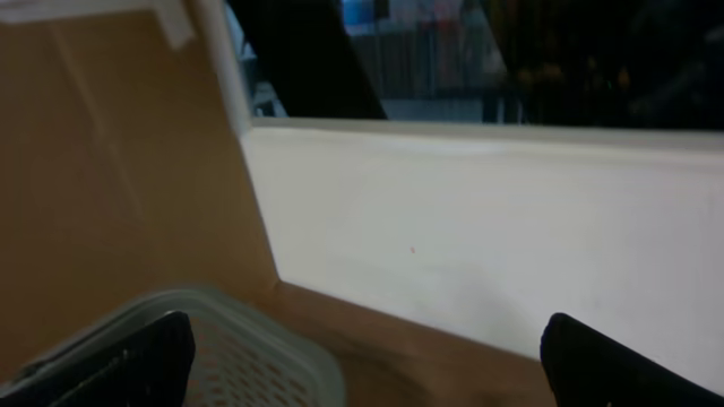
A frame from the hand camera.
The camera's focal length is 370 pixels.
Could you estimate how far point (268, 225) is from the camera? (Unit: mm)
807 millimeters
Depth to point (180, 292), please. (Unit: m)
0.429 meters
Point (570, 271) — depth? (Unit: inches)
20.1 inches
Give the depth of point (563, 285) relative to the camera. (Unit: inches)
20.6 inches
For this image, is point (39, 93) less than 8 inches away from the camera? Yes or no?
no
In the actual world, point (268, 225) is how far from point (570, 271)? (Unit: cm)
58.2 centimeters
